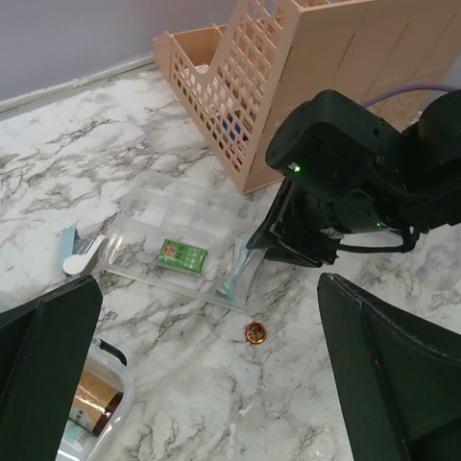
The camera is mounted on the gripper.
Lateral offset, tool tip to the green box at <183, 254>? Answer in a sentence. The sideways correction needed to align the end effector with the green box at <183, 254> is 4.4 centimetres left.
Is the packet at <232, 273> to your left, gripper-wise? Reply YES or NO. NO
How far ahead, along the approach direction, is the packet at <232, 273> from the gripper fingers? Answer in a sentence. The axial distance from the jaws to the packet at <232, 273> is 19.4 centimetres.
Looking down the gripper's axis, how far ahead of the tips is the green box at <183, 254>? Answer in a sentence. The approach depth from the fingertips to the green box at <183, 254> is about 20.3 centimetres.
